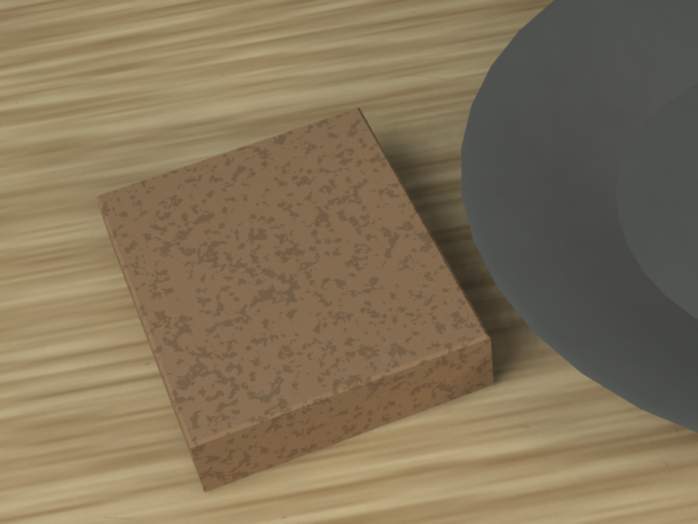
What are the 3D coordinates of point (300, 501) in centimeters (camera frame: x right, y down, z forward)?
(-1.2, 5.7, 37.6)

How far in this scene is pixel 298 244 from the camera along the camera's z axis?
15.87 inches

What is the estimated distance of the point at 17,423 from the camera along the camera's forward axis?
1.315ft

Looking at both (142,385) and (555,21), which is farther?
(555,21)

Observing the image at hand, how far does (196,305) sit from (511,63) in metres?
0.116

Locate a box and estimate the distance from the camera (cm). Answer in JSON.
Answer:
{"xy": [292, 297], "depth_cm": 39.2}

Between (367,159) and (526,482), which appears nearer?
(526,482)

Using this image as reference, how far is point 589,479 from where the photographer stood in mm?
372

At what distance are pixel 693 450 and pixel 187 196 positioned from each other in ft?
0.478

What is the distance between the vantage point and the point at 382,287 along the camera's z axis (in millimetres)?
391

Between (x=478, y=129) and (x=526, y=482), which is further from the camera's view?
(x=478, y=129)

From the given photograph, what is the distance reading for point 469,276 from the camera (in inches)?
16.41

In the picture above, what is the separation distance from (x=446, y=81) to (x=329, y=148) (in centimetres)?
5.9

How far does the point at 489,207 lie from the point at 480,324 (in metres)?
0.040

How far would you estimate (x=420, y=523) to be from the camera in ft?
1.211

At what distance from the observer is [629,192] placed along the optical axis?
1.394 ft

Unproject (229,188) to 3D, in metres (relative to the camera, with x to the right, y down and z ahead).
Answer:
(-0.032, -0.019, 0.419)

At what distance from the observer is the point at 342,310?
387 millimetres
